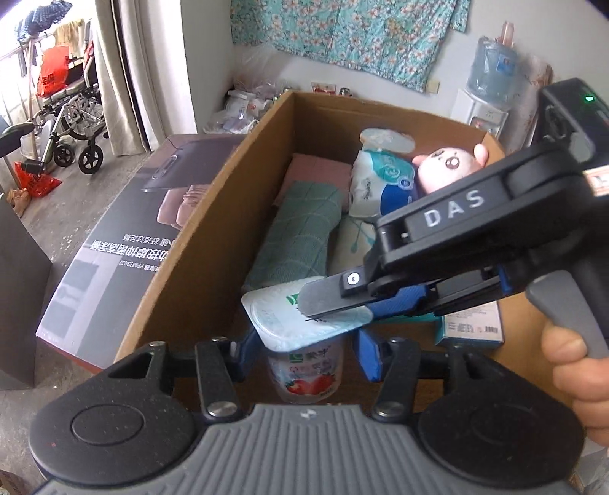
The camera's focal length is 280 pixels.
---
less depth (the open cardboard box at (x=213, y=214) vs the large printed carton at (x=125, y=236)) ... open cardboard box
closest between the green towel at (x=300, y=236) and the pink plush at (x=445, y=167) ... green towel
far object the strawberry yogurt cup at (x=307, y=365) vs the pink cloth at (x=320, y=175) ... pink cloth
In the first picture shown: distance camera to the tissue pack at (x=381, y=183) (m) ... 0.313
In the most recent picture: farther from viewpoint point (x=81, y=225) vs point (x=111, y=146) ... point (x=111, y=146)
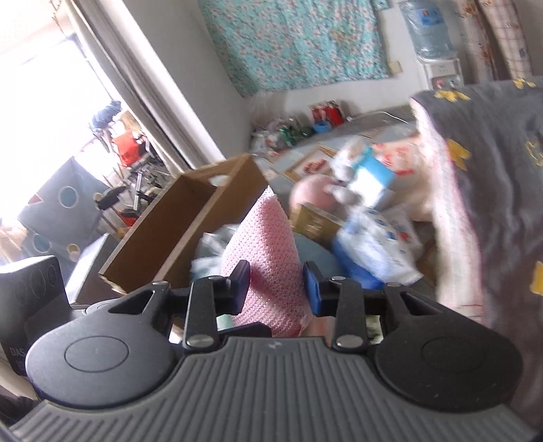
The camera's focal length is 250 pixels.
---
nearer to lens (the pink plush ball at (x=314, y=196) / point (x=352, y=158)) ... pink plush ball at (x=314, y=196)
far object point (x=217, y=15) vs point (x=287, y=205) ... point (x=217, y=15)
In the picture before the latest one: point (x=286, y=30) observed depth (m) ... 1.299
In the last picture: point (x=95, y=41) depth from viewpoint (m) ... 1.285
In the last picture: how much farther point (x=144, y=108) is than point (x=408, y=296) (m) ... 1.591
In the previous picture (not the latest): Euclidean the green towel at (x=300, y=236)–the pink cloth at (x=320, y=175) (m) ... 0.114
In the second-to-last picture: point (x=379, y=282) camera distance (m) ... 0.104
